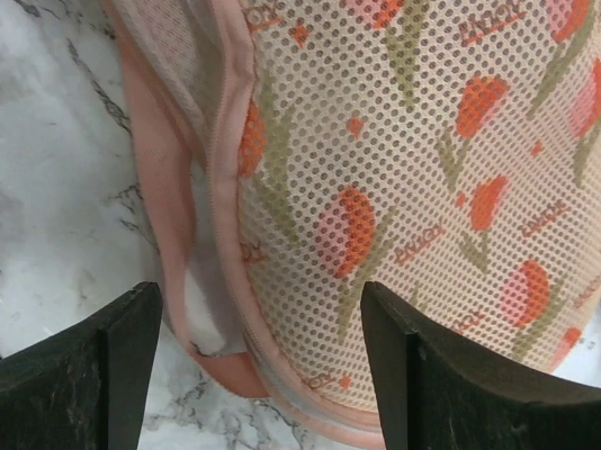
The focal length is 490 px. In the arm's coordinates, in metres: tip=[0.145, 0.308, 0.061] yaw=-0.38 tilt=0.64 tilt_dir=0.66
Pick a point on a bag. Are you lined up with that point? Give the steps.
Bag: pixel (374, 89)
Spot straight below the gripper: (250, 280)
Gap right in the picture: about 0.037 m
Gap up in the picture: about 0.058 m
Picture right, in the arm's axes = (cos(yaw), sin(yaw)) = (cos(-0.38), sin(-0.38)) = (0.929, -0.371)
Picture up, in the arm's axes = (-sin(yaw), cos(yaw)) = (0.371, 0.929)
Move = gap right * picture right + gap up * picture up = 0.037 * (0.929, -0.371) + 0.058 * (0.371, 0.929) = (0.056, 0.040) m
Goal = tip + move = (0.145, 0.308) + (0.056, 0.040) = (0.201, 0.348) m
Length of the move = sqrt(0.056^2 + 0.040^2) = 0.069 m
Lined up (within 0.02 m)? 0.069 >= 0.02, so no
